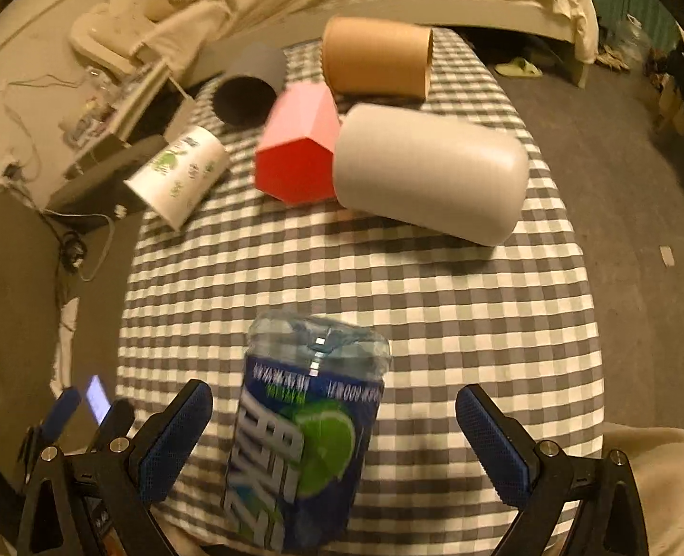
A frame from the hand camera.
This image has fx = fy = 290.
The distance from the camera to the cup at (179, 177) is 0.201 meters.
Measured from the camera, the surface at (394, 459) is 0.142 meters away.
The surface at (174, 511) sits 0.151 meters from the camera.
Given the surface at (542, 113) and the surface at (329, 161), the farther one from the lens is the surface at (542, 113).
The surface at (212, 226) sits 0.231 meters from the camera.
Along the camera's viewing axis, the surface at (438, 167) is 0.132 meters out.
